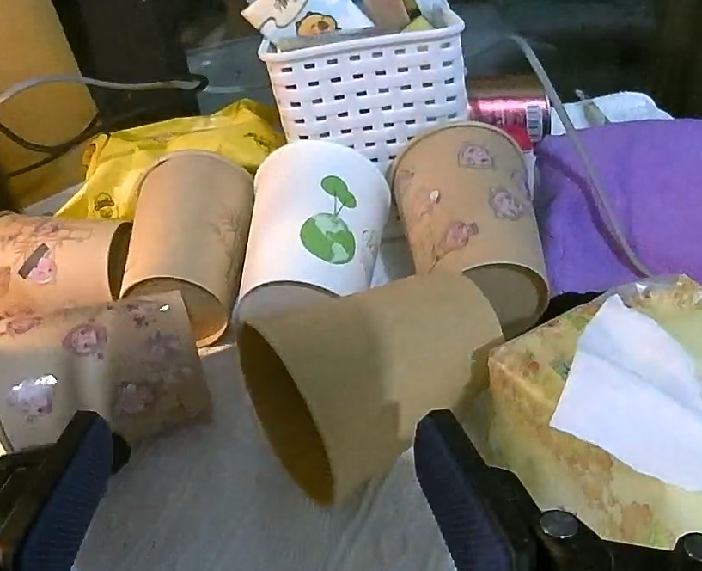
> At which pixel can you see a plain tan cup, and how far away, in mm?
column 185, row 239, 237 millimeters
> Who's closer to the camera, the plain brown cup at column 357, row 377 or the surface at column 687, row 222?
plain brown cup at column 357, row 377
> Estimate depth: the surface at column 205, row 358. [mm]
249
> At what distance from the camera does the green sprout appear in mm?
219
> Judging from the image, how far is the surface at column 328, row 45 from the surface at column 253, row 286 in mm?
119
